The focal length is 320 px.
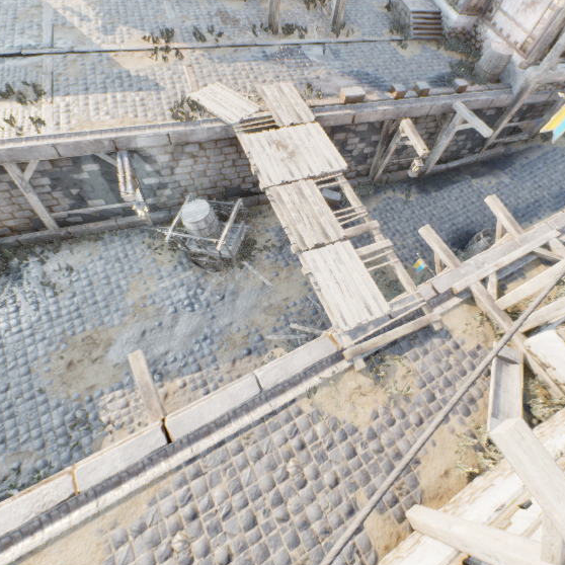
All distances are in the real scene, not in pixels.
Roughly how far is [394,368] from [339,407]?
1.45 metres

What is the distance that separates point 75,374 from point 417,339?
9.00m

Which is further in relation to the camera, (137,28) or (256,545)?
(137,28)

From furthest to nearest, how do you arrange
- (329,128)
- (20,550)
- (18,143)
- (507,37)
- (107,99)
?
(507,37), (329,128), (107,99), (18,143), (20,550)

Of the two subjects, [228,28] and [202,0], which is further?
[202,0]

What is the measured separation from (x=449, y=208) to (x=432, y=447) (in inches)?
417

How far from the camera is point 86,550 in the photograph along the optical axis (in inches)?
201

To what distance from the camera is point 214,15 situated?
12479mm

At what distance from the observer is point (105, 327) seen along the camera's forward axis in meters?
9.90

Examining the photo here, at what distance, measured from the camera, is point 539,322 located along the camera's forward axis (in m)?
6.58

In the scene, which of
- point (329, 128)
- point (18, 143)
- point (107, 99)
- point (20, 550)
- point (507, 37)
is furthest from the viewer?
point (507, 37)

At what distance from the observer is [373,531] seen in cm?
548

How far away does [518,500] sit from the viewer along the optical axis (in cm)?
488

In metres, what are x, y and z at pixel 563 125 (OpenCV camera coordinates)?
(4.22, -2.36, 4.57)

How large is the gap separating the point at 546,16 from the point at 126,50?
1460cm

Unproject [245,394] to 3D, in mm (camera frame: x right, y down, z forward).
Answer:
(-668, 2059, 6139)

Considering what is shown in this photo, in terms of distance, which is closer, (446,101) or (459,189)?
(446,101)

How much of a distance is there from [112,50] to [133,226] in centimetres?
579

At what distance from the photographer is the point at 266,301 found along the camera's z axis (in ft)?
35.3

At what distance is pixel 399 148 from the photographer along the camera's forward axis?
498 inches

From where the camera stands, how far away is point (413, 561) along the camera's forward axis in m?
4.76

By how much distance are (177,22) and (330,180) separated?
819cm

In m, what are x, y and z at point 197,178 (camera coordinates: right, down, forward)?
(-2.83, -3.53, 10.95)
